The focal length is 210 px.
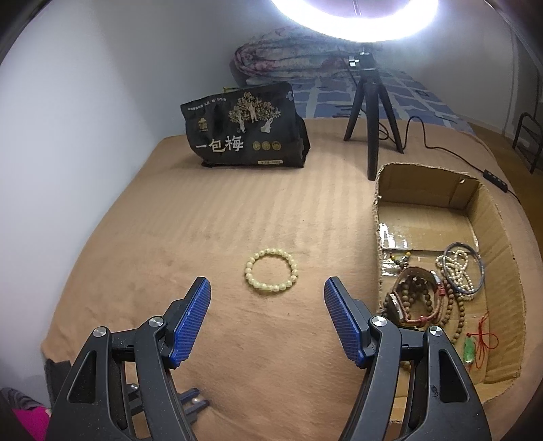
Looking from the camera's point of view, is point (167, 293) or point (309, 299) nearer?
point (309, 299)

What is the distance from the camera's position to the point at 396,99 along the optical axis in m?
0.53

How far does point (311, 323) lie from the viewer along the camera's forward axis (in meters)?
0.19

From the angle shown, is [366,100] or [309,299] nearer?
[309,299]

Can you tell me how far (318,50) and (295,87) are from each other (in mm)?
278

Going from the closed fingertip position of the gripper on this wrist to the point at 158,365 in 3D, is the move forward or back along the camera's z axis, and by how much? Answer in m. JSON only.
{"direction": "back", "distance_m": 0.078}

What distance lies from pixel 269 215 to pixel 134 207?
1.066 feet

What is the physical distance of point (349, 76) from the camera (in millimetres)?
778

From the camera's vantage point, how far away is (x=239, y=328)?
20.2 centimetres

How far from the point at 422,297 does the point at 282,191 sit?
24.4 centimetres

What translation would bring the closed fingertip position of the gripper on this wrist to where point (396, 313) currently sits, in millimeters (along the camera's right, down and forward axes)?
(111, 40, 16)

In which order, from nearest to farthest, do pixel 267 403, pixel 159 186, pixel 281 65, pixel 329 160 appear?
pixel 267 403 → pixel 329 160 → pixel 159 186 → pixel 281 65

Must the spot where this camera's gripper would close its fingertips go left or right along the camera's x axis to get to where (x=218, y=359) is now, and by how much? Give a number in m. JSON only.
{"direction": "left", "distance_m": 0.052}

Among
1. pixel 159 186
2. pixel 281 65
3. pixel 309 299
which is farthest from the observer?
pixel 281 65

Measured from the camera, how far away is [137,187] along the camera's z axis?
0.46 m

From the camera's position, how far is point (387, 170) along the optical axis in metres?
0.22

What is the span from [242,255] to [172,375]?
0.18 m

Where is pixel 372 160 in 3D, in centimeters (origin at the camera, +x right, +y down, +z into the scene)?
(16.7, -10.4, 29.2)

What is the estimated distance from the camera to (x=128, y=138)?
0.47 m

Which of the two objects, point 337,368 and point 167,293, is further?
point 167,293

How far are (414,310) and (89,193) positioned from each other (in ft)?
2.19

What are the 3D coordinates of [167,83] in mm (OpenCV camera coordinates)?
(-352, -502, 550)

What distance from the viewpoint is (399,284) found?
0.17 meters

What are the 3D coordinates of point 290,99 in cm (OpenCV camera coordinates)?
(3.5, -19.2, 27.6)

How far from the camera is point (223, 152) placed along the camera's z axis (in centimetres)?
38.3

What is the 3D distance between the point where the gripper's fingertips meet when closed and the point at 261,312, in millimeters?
97

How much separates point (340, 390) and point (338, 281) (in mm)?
127
